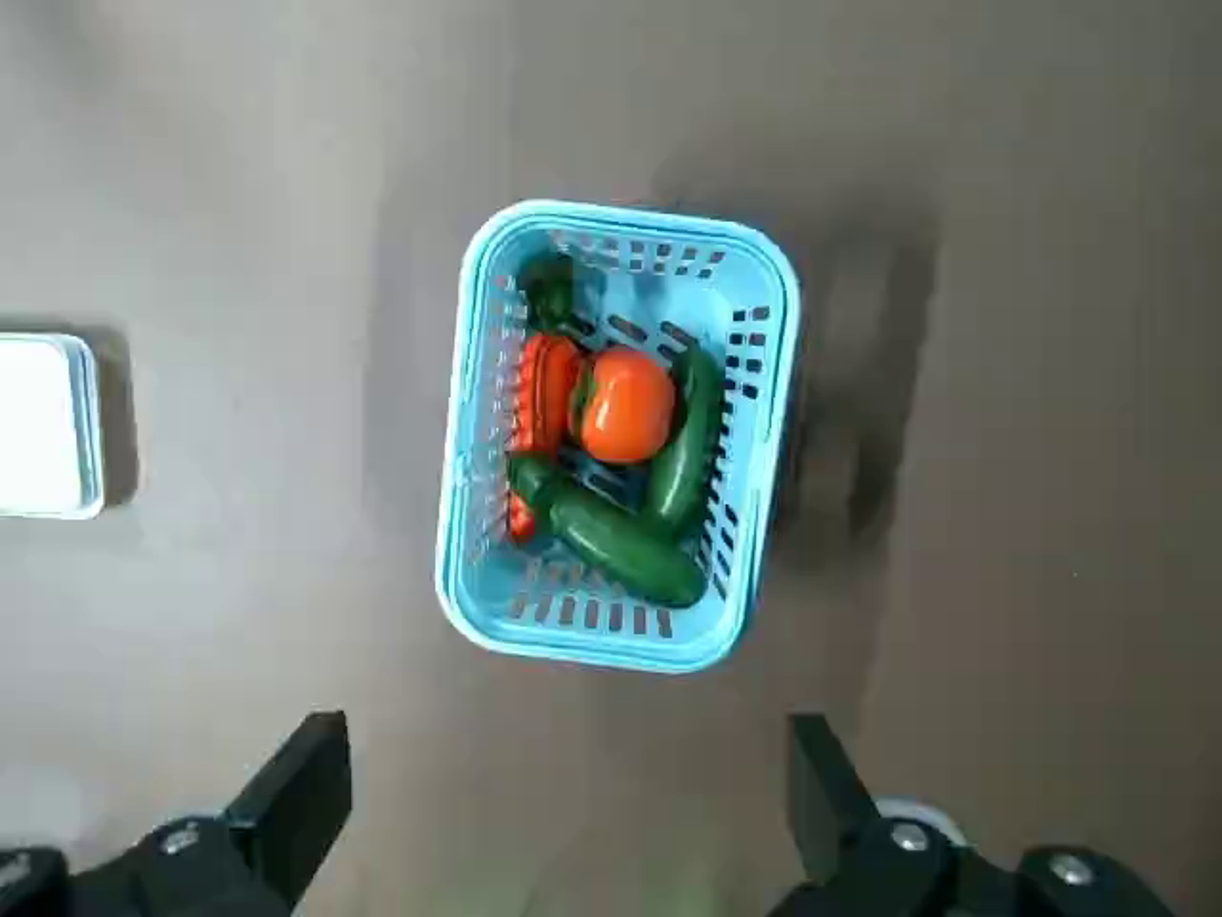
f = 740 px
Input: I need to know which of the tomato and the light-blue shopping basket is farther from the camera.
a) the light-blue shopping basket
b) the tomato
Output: b
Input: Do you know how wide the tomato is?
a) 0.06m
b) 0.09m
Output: a
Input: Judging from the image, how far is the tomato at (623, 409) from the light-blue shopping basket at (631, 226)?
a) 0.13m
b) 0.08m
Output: a
